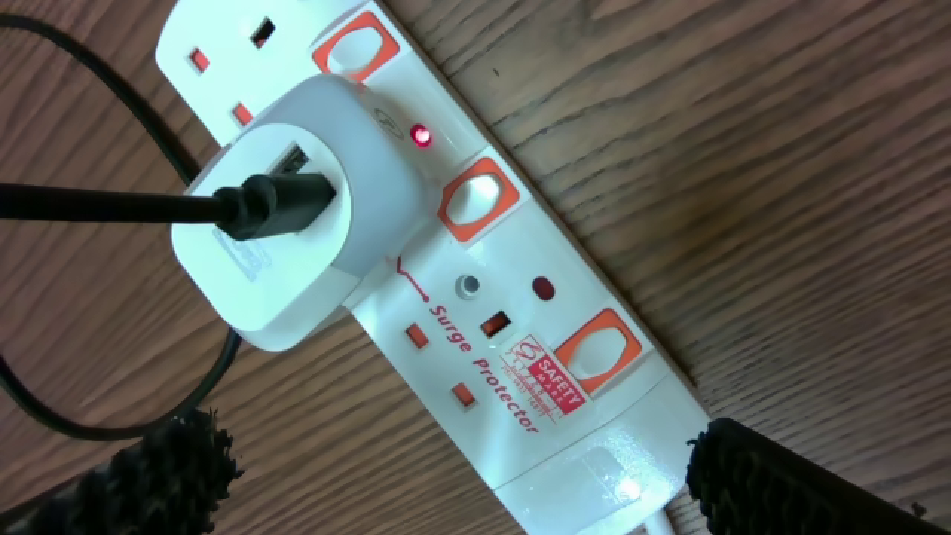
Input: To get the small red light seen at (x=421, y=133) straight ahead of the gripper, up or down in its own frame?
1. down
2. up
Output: 2. up
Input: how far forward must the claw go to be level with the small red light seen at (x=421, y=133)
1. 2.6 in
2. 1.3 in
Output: 1. 2.6 in
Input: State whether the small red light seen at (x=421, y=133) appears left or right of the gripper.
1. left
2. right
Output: 1. left
